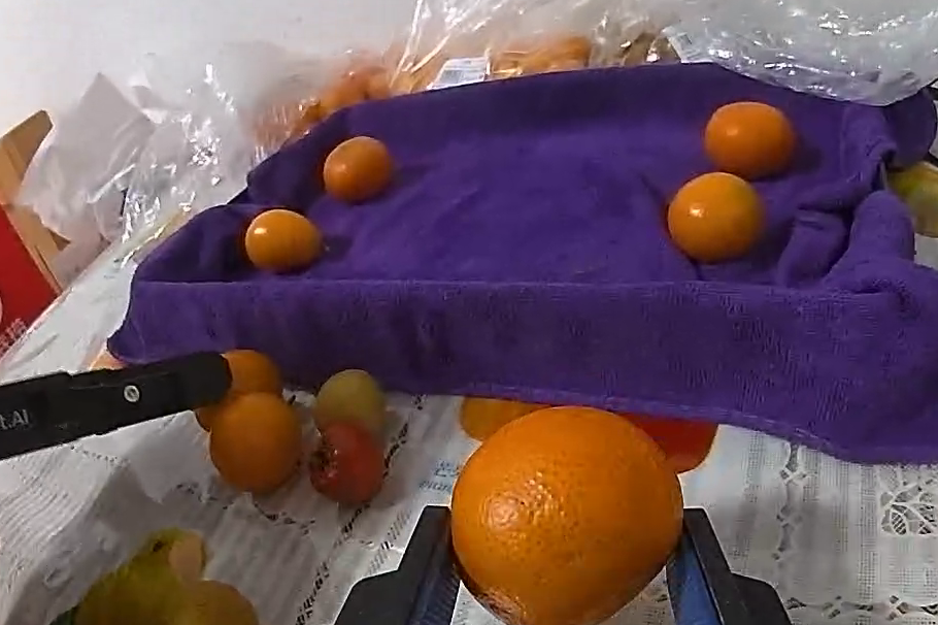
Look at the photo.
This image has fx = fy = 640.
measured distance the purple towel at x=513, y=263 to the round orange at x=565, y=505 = 17.0 centimeters.
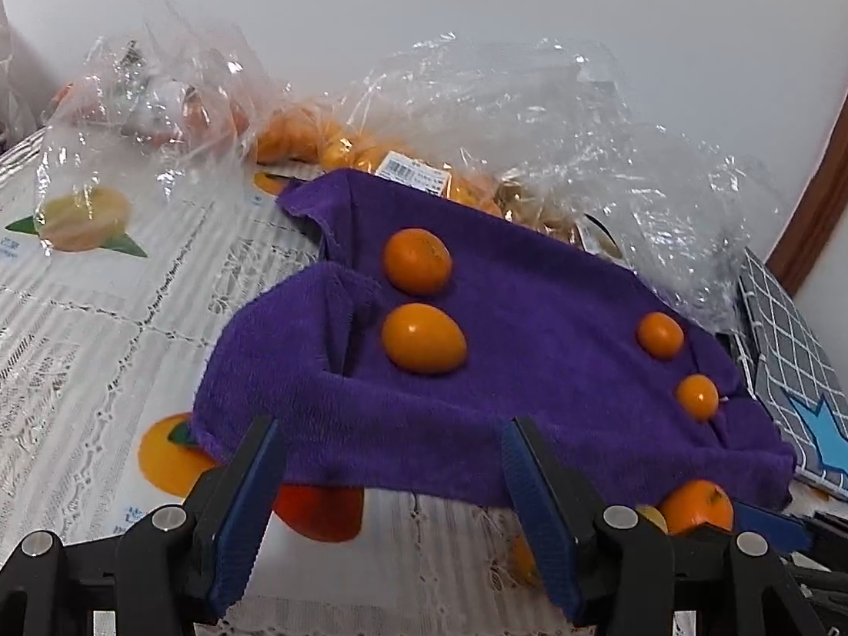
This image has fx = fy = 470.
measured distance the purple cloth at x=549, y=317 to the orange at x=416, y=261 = 11.7 centimeters.
